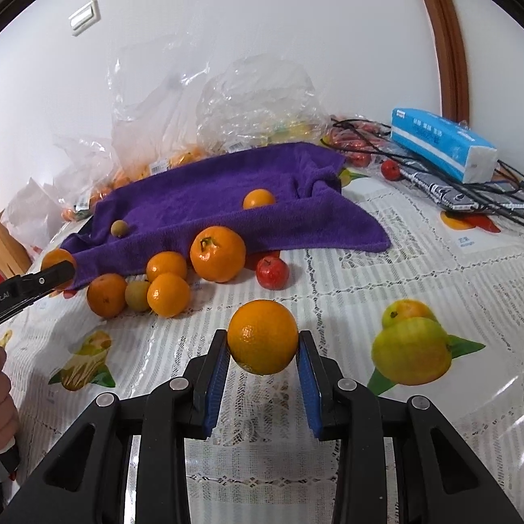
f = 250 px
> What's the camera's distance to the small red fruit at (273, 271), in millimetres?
175 millimetres.
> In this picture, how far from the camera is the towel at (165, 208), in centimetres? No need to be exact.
33 centimetres.
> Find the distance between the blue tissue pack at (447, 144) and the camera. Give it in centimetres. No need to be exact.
21 centimetres.
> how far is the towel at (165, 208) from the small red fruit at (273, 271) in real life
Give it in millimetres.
231 millimetres.
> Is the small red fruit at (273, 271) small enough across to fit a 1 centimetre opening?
No.
